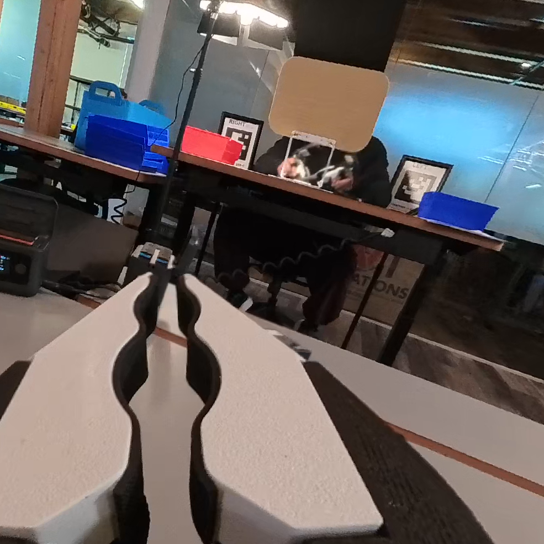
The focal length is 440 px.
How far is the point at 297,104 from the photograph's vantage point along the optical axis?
1602 mm

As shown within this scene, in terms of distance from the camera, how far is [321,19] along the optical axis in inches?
58.02

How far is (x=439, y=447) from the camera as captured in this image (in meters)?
0.40

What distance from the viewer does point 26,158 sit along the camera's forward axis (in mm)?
1951

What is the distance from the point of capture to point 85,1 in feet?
13.12

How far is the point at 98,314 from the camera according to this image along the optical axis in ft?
0.34

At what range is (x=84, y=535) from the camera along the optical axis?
0.06m

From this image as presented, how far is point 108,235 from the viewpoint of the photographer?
528mm

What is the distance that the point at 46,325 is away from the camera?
34.6 cm
